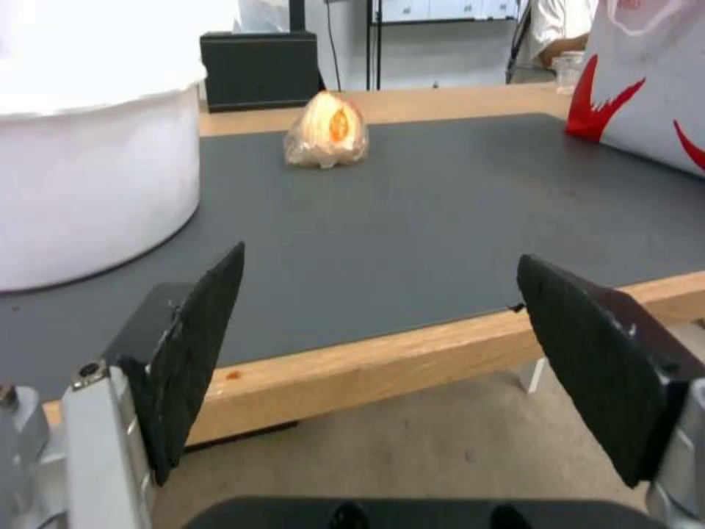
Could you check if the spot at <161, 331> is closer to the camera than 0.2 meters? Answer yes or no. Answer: Yes
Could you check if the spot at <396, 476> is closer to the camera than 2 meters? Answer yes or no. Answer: Yes
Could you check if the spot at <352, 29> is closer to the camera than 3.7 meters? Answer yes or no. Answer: Yes
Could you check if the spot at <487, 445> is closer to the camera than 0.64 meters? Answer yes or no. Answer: No
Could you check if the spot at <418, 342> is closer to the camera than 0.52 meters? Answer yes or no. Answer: Yes
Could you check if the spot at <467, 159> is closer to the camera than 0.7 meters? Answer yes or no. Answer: Yes
